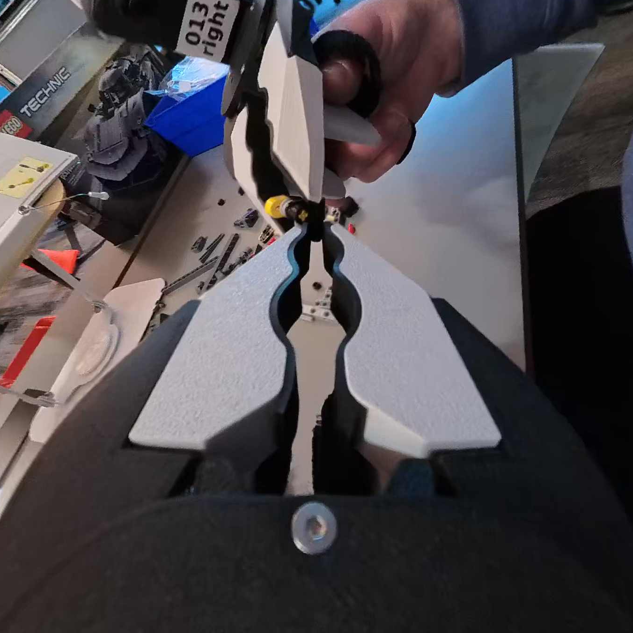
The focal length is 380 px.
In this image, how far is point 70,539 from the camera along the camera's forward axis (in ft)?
0.185

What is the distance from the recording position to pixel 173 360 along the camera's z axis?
0.263 feet

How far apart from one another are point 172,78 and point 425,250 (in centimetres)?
63.4

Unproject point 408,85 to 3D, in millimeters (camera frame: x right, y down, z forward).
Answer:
(58, -145, 216)

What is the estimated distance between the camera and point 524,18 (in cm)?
21.3

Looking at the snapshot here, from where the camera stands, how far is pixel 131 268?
0.616 metres

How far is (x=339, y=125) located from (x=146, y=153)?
0.670 metres

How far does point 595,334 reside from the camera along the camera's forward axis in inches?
10.32

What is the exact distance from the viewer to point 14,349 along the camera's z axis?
10.005 ft

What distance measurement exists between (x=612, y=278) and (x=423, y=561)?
314 mm

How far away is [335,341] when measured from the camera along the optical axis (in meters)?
0.312

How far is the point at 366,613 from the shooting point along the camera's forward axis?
4.7cm

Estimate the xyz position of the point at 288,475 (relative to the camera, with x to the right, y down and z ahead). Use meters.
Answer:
(-0.019, 0.108, 0.282)

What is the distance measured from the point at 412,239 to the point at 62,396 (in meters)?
0.487

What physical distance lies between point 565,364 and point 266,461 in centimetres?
20.9

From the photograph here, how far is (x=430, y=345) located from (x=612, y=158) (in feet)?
4.368

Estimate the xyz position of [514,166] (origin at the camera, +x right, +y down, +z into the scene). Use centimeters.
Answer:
(16.0, -12.3, 28.9)

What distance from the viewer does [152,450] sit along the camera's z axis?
0.066m
